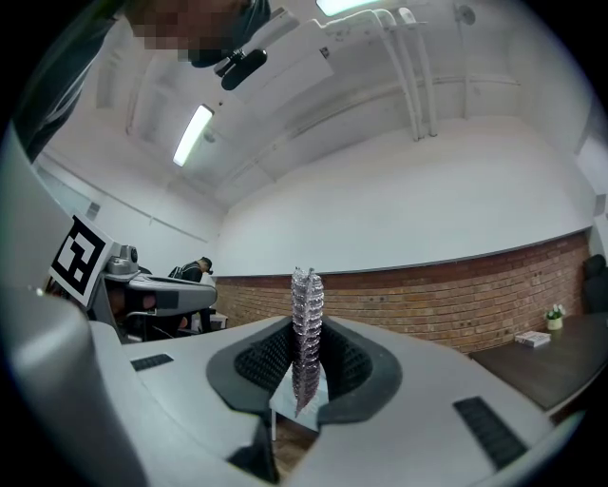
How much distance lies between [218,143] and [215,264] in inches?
90.63

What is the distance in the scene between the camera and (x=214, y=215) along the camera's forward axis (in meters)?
3.035

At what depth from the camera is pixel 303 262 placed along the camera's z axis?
4.862ft

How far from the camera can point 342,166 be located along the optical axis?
169.6cm

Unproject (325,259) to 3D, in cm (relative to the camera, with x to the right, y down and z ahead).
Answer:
(15.9, 14.8, 135.8)

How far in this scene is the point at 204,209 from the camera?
9.245 feet

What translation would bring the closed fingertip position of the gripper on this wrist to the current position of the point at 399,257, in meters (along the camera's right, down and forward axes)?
(0.707, 0.052, 0.897)

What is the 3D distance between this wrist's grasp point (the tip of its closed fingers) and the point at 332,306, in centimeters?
132.3

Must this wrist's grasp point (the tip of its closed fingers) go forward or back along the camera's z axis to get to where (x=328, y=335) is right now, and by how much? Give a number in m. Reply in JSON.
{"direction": "back", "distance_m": 0.019}

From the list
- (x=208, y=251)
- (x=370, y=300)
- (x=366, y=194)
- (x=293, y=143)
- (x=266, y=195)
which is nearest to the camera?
(x=370, y=300)

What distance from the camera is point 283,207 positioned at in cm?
203.7

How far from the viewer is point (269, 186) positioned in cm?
254.6

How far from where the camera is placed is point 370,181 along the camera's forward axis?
1392 millimetres

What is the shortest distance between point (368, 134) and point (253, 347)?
2.328 metres

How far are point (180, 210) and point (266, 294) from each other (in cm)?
249.1

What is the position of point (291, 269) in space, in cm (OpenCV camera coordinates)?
(-19.0, 28.2, 154.0)

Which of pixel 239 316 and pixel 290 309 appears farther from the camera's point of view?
pixel 239 316

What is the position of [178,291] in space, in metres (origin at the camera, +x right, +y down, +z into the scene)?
(-0.122, 0.045, 0.103)

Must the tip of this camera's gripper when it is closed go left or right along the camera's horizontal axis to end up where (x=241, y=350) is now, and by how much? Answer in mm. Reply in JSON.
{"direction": "left", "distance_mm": 24}

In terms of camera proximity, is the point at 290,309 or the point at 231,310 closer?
the point at 290,309

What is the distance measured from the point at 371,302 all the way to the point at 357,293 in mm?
151

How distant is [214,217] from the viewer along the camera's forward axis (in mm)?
3026

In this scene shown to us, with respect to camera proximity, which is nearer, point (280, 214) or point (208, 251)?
point (280, 214)

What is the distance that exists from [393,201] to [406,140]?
936mm

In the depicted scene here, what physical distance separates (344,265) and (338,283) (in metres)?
0.229

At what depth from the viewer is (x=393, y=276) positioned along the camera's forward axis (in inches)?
43.39

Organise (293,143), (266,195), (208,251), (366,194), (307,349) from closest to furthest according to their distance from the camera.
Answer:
(307,349), (366,194), (293,143), (266,195), (208,251)
